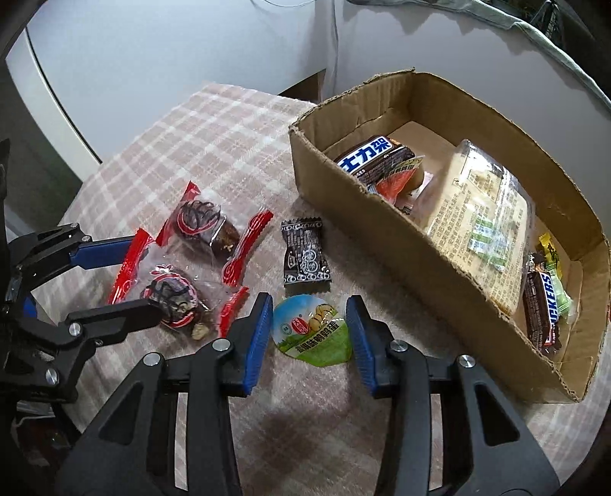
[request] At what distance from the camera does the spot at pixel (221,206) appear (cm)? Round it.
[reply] The spot at pixel (221,206) has a depth from the camera of 18 centimeters.
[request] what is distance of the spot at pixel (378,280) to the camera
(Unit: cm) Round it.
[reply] From the viewpoint of this photo, the spot at pixel (378,280) is 14 centimeters away.
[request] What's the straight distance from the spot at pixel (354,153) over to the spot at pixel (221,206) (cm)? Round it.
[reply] The segment joining the spot at pixel (354,153) and the spot at pixel (221,206) has a length of 11 centimeters.
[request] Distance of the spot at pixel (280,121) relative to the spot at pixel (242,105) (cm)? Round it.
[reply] A string stretched from the spot at pixel (242,105) to the spot at pixel (280,121) would measure 7 centimeters.
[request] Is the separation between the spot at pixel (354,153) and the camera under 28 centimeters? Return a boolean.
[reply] True
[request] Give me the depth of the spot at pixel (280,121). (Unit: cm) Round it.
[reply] The spot at pixel (280,121) appears at a camera distance of 22 centimeters.
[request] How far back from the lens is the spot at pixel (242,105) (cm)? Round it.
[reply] The distance between the camera and the spot at pixel (242,105) comes out to 24 centimeters.
